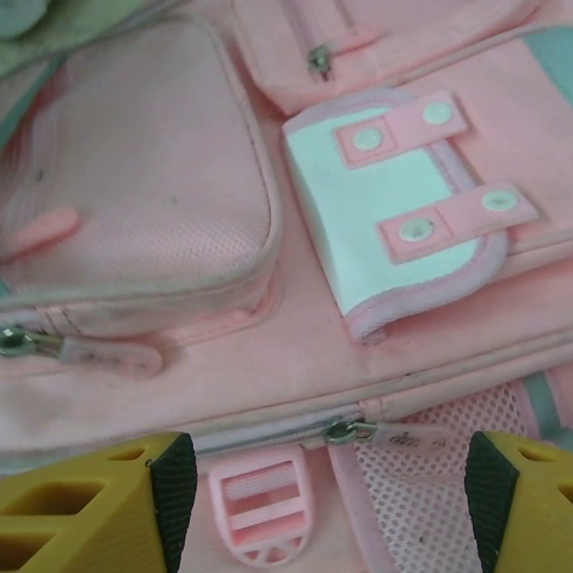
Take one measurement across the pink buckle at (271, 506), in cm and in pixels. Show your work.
Real size ≈ 3.4 cm
Endpoints: (215, 519), (313, 498)
Apparent size = √((313 - 215)² + (519 - 498)²) = 100 px
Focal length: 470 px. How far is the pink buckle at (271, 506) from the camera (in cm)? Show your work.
Distance = focal length × real size / apparent size = 470 × 3.4 / 100 = 16.0 cm
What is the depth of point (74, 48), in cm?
25.6
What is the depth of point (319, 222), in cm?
18.3
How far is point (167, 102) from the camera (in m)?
0.224
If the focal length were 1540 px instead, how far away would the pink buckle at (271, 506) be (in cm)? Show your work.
Distance = focal length × real size / apparent size = 1540 × 3.4 / 100 = 52.4 cm
